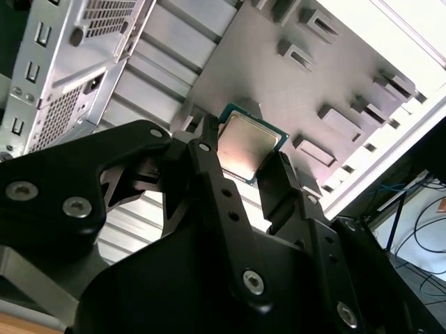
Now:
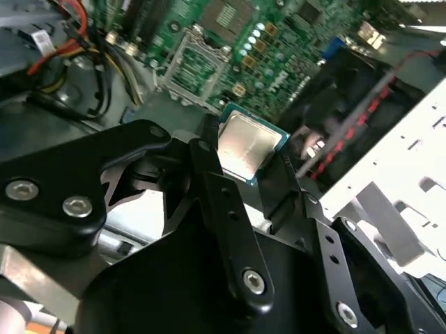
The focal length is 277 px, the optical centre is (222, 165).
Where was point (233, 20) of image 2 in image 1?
out of view
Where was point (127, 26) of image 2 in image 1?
out of view
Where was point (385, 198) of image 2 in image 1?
[257, 115]
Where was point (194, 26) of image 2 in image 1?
out of view
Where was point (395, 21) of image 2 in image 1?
out of view
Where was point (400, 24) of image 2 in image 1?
out of view
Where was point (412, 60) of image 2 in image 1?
out of view
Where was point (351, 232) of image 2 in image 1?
on the gripper
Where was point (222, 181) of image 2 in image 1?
on the gripper
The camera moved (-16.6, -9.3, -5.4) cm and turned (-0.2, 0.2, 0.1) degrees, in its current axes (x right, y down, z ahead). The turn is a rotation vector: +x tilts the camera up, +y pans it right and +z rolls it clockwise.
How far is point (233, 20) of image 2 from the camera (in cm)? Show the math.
In image 1: out of view, so can't triangulate
Depth ≈ 27.2 cm
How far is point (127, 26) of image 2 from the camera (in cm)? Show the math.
In image 1: out of view, so can't triangulate
Depth ≈ 27.1 cm
